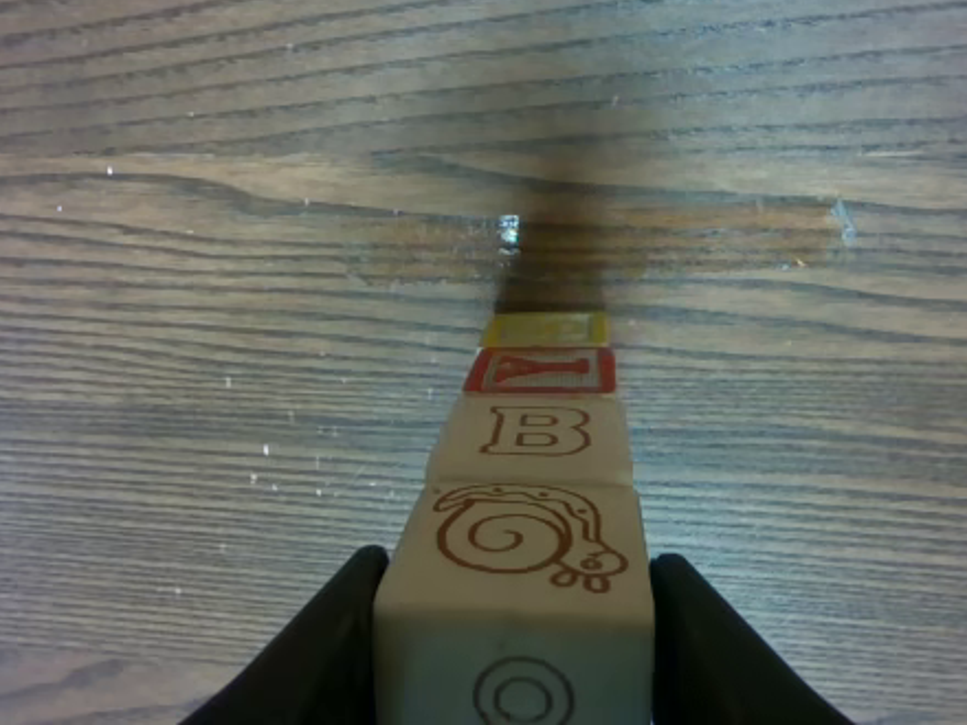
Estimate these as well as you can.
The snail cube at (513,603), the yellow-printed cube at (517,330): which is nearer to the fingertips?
the snail cube
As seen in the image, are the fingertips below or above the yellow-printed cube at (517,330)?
below
